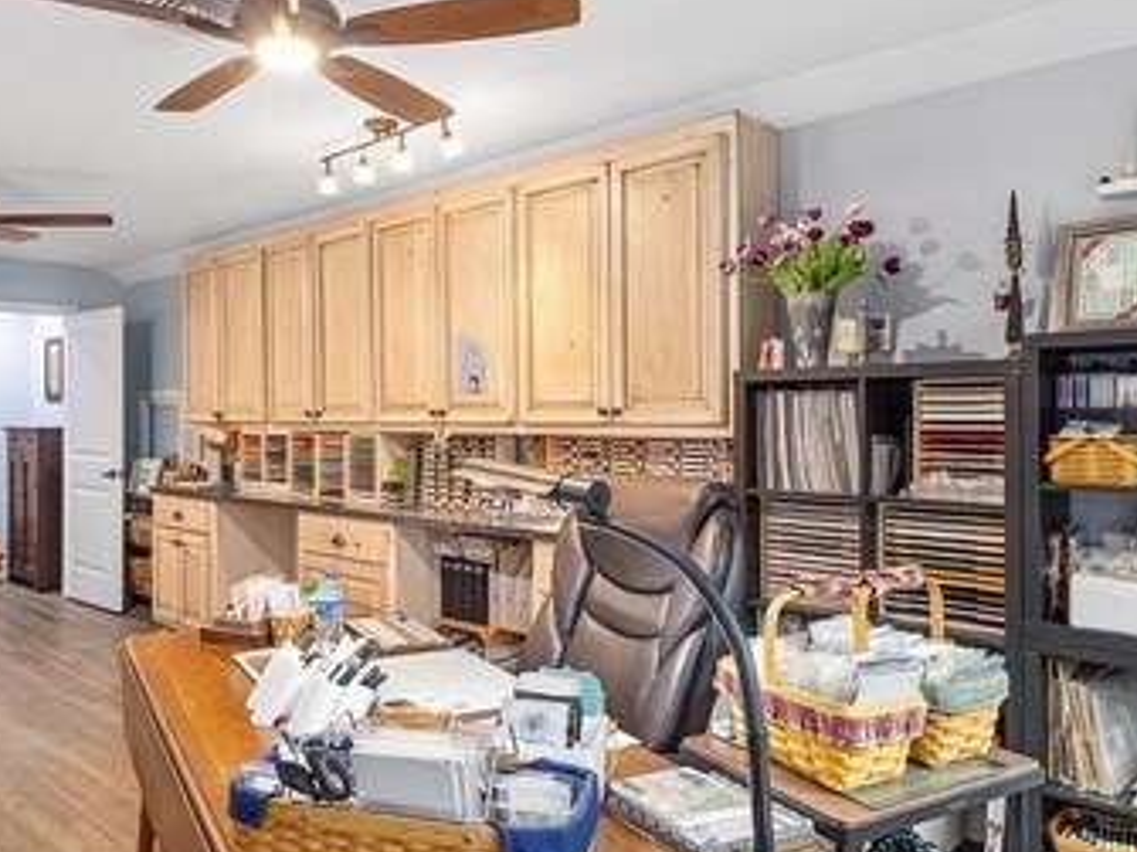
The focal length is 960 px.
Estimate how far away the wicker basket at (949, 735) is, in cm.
152.0
